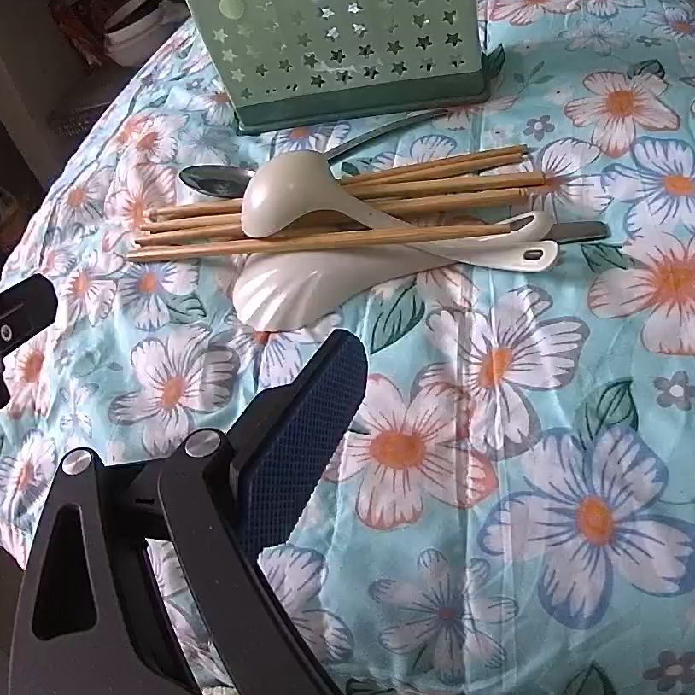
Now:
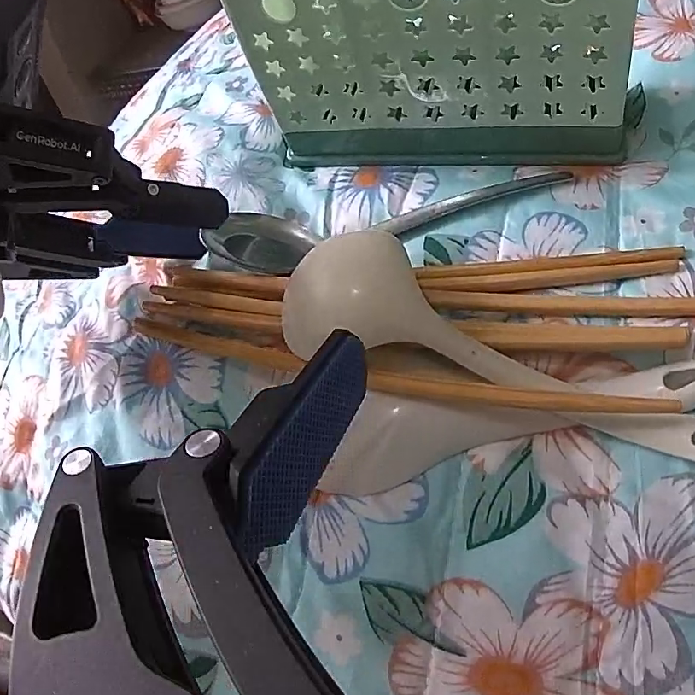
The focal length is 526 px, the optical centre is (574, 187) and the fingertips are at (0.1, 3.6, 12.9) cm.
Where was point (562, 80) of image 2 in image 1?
[430, 40]
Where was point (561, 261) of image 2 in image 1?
[436, 162]
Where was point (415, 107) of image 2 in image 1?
[330, 74]
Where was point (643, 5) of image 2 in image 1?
out of view
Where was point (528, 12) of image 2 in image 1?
out of view
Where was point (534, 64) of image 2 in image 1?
[409, 30]
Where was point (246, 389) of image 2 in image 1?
[216, 279]
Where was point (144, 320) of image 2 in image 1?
[136, 252]
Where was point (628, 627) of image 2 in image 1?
[490, 402]
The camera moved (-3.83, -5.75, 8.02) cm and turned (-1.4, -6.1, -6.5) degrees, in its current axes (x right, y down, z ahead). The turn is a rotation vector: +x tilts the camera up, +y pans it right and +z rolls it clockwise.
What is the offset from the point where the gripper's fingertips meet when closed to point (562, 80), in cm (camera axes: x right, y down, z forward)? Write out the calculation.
In image 1: (430, 40)
Lens distortion: too large to triangulate
Depth ≈ 22.6 cm
Right of the camera = (x - centre x) · depth / focal length = (562 - 574) · 22.6 / 526 = -0.5 cm
Down from the camera = (y - centre y) · depth / focal length = (80 - 187) · 22.6 / 526 = -4.6 cm
Offset = (right, down, depth) - fingertips = (-0.5, -4.6, 22.6) - (0.1, 3.6, 12.9) = (-0.6, -8.2, 9.7) cm
Would the fingertips close on that exact spot? no
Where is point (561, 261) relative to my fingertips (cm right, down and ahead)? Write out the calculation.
In image 1: (436, 162)
Lens distortion: small
With the camera's turn undone = (436, 162) rotated by (1.4, 6.1, 6.5) degrees = (498, 138)
Parallax in y = 138 - 261 = -123 px
Pixels from centre = 138 - 187 = -49 px
Depth = (focal length · move down - pixels from centre · move ahead) / parallax = (526 · (-5.75) - (-49) · 8.02) / (-123) = (-3024.5 - (-392.98)) / (-123) = -2631.52 / (-123) = 21.4 cm
Right of the camera = (x - centre x) · depth / focal length = (561 - 574) · 21.4 / 526 = -0.5 cm
Down from the camera = (y - centre y) · depth / focal length = (261 - 187) · 21.4 / 526 = 3.0 cm
Offset = (right, down, depth) - fingertips = (-0.5, 3.0, 21.4) - (0.1, 3.6, 12.9) = (-0.6, -0.6, 8.5) cm
Would the fingertips close on that exact spot? no
